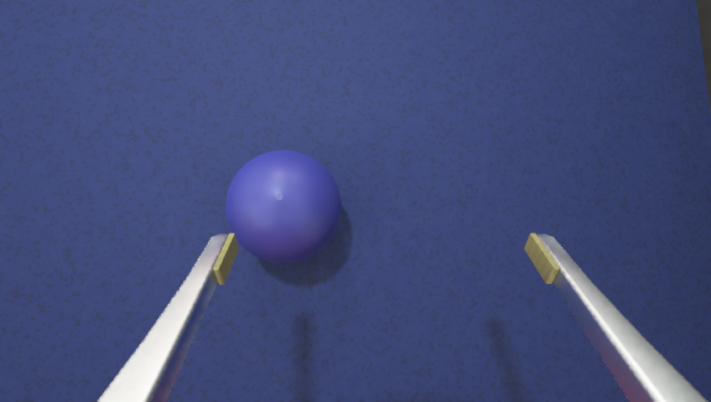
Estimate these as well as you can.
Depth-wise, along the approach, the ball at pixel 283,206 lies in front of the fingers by 3.5 centimetres.
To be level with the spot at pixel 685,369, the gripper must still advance 2.9 centimetres.
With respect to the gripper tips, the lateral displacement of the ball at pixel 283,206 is 3.9 centimetres to the left.
